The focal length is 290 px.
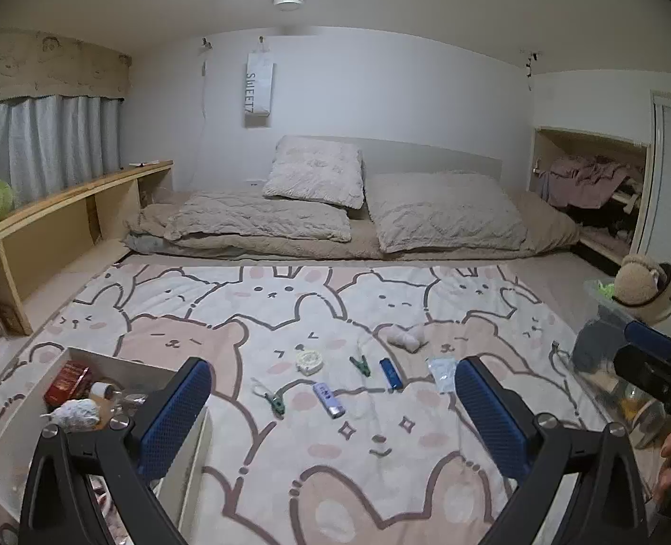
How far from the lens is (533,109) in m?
1.209

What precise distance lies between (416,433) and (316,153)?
106.1 centimetres

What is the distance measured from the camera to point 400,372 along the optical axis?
531 millimetres

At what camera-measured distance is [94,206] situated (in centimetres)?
92.0

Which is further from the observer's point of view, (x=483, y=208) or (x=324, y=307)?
(x=483, y=208)

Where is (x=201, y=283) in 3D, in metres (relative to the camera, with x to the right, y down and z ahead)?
(-0.391, 0.031, 0.792)

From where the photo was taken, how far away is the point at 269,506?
0.275m

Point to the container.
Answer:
(7, 430)

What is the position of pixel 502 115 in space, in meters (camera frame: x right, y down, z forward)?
(0.915, -0.861, 1.231)

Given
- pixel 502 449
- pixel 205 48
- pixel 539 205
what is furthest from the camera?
pixel 539 205

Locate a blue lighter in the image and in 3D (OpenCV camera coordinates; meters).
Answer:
(391, 374), at (0.106, 0.191, 0.519)

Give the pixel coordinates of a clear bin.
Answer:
(618, 326)

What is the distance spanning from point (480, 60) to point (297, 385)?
1670 millimetres

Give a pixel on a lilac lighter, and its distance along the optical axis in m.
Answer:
(329, 399), 0.451 m

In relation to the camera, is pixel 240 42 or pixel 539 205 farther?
pixel 539 205

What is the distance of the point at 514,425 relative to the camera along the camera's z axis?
65mm

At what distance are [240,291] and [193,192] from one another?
0.788 metres

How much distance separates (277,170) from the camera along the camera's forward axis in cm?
109.2

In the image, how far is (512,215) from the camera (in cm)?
106.8

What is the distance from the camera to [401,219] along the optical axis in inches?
41.12

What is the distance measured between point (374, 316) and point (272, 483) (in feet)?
1.515

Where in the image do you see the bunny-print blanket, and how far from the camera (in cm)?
(287,311), 70.3 cm

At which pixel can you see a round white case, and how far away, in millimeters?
(309, 361), 533 millimeters
